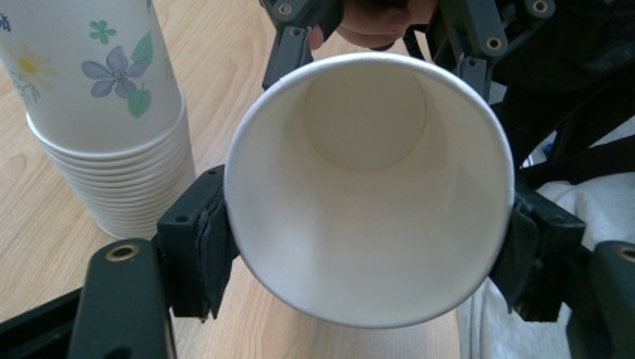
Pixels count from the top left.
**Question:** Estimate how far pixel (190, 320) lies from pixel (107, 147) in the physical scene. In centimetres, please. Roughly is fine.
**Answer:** Roughly 12 cm

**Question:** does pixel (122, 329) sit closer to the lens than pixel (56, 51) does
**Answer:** Yes

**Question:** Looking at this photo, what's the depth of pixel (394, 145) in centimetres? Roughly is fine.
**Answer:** Roughly 14 cm

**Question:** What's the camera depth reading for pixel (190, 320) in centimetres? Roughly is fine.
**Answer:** Roughly 20 cm

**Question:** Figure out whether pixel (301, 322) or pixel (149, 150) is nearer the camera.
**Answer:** Pixel (149, 150)

